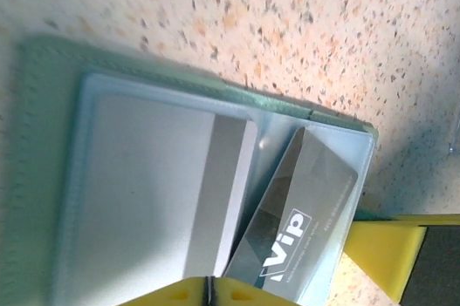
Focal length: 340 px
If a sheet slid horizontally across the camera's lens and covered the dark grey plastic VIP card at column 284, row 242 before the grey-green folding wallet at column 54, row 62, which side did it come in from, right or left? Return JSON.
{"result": "right"}
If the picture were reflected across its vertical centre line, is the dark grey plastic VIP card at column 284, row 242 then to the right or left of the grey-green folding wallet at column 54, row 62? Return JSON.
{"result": "left"}
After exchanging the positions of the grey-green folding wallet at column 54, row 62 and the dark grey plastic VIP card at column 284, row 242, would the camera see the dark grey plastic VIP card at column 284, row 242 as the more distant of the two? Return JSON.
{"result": "no"}
